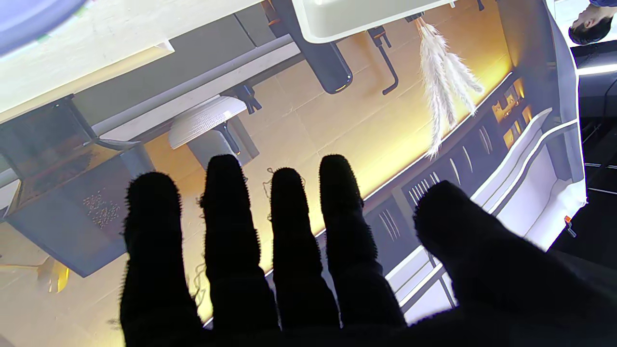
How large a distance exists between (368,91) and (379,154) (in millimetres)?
149

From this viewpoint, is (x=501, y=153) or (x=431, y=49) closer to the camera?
(x=431, y=49)

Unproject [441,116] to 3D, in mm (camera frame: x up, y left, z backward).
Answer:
(154, -374, -714)

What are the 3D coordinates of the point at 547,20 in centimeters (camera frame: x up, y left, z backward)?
(51.0, -81.0, -85.9)

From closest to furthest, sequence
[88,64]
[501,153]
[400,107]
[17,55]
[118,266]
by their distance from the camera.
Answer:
[17,55]
[88,64]
[118,266]
[400,107]
[501,153]

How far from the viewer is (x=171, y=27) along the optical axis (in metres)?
0.407

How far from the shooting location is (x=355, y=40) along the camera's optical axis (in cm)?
60.4

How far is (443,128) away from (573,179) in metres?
0.817

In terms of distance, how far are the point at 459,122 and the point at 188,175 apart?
2.358 ft

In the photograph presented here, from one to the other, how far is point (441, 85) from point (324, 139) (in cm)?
40.2

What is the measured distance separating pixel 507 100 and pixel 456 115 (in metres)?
0.293

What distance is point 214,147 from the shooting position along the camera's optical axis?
18.98 inches

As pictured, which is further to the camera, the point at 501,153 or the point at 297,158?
the point at 501,153

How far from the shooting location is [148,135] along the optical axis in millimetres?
440

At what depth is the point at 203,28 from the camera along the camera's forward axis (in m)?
0.479

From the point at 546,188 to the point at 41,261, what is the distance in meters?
1.427

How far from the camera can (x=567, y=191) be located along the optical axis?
3.424ft

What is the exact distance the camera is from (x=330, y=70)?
0.574 meters

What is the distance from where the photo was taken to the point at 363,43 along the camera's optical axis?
61.2cm

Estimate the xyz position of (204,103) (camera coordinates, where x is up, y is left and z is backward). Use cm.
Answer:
(12.6, 18.1, -47.5)

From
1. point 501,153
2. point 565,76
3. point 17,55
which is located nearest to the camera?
point 17,55

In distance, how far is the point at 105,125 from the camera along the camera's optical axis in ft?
1.372
